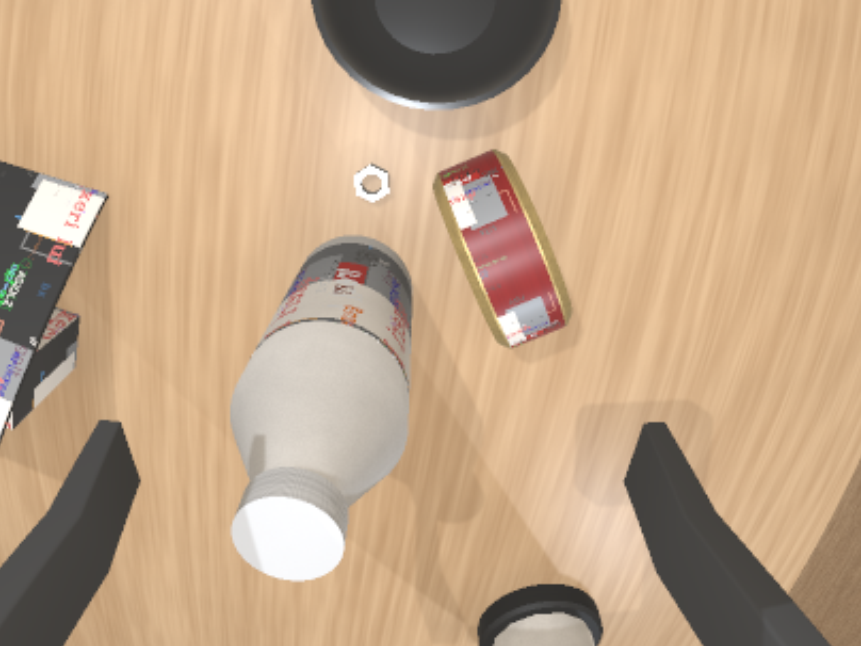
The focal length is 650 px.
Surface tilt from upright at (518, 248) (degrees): 75
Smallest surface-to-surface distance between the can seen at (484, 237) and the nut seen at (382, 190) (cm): 2.6
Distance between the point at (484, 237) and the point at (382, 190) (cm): 8.4
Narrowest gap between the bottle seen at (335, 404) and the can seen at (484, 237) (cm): 3.1
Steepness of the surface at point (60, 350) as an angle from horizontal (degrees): 90
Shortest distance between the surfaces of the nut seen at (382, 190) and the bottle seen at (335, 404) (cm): 2.0
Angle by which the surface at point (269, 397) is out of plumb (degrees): 25
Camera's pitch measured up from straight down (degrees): 23
